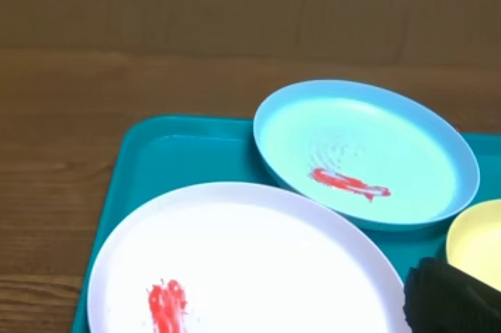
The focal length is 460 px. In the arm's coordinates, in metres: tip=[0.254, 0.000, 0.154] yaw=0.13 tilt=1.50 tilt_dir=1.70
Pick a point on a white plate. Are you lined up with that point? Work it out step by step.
White plate: at (249, 283)
Going straight down, the gripper lands: below the picture
Offset right in the picture ≈ 0.050 m
Offset up in the picture ≈ 0.133 m
Picture right, in the arm's axes = (cos(yaw), sin(yaw)) = (cos(0.13), sin(0.13)) = (0.992, 0.130)
Picture up, in the arm's axes = (-sin(yaw), cos(yaw)) = (-0.130, 0.992)
Move = offset right × picture right + offset up × picture up = 0.050 × (0.992, 0.130) + 0.133 × (-0.130, 0.992) = (0.032, 0.138) m
Target = tip + move = (0.254, 0.000) + (0.032, 0.138) = (0.286, 0.138) m
Length of the move = √(0.032² + 0.138²) = 0.142 m
Lined up (within 0.02 m)? 0.142 ≥ 0.02, so no
